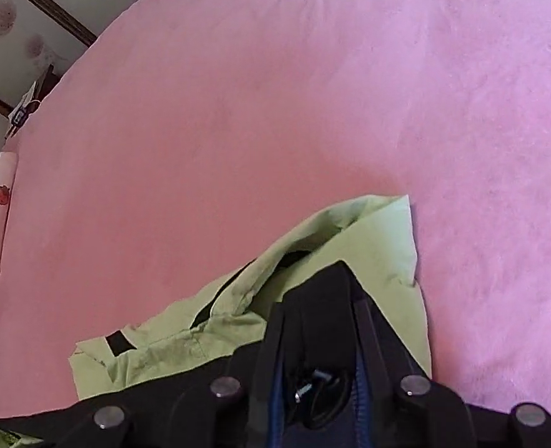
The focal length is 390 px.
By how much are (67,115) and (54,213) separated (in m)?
0.391

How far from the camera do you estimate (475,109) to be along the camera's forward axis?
13.26 inches

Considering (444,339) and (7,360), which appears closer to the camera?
(444,339)

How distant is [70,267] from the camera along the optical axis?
2.313ft

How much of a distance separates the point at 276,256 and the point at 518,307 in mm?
210

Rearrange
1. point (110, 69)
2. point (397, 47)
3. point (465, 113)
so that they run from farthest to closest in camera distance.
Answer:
point (110, 69), point (397, 47), point (465, 113)

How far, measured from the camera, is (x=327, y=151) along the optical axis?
16.94 inches

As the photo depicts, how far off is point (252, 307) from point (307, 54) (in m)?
0.366

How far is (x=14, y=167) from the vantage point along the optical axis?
1.203 metres

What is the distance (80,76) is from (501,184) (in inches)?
51.34

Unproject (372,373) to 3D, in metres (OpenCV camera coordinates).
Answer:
(0.021, 0.033, 0.078)

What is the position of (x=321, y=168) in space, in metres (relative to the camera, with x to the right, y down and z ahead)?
(0.051, -0.062, 0.426)

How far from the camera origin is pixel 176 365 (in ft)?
1.283

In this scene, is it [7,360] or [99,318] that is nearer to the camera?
[99,318]

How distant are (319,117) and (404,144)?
0.124m

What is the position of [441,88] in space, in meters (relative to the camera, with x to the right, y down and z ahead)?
(0.178, -0.147, 0.369)

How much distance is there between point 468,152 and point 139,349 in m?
0.414

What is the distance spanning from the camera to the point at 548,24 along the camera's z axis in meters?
0.311

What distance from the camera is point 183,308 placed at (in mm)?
395

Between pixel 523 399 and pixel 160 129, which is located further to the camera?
pixel 160 129

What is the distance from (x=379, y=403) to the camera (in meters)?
0.071

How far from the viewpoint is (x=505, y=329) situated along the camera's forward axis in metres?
0.260

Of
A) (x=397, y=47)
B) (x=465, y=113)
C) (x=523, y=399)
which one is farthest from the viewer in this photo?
(x=397, y=47)
